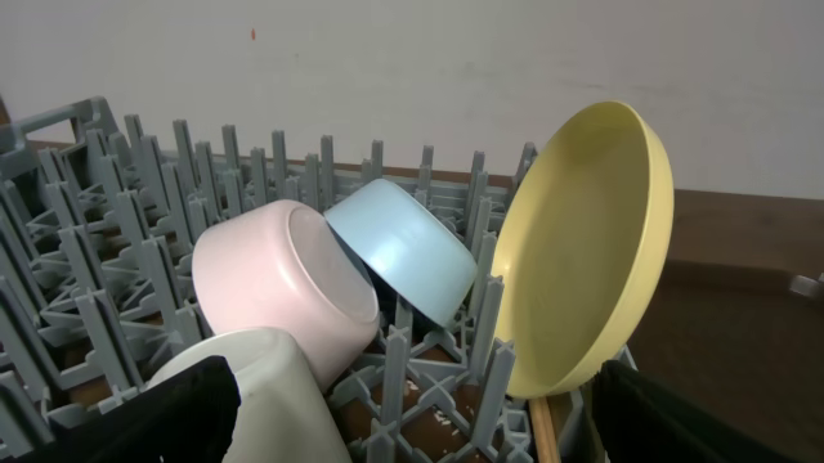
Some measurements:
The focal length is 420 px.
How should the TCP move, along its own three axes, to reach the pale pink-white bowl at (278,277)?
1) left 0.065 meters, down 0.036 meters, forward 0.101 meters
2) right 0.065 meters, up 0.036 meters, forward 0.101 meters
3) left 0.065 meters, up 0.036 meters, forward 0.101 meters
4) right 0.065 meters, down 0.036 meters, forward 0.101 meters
1) left 0.065 meters, down 0.036 meters, forward 0.101 meters
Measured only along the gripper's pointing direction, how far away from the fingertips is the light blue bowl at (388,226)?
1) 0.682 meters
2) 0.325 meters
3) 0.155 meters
3) 0.155 meters
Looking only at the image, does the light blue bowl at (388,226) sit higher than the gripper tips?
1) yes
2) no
1) yes
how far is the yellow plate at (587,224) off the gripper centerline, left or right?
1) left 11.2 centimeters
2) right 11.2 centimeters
2) right 11.2 centimeters
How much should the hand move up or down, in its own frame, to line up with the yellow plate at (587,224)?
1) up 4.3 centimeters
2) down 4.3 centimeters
2) down 4.3 centimeters
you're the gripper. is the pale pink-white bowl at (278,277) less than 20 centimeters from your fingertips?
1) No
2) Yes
2) Yes
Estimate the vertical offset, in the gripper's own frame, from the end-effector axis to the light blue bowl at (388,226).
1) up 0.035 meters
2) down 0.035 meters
2) down 0.035 meters
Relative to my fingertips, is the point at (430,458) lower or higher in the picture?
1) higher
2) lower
2) lower
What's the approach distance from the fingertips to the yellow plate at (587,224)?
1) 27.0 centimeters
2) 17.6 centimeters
2) 17.6 centimeters
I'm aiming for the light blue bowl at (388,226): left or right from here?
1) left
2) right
1) left
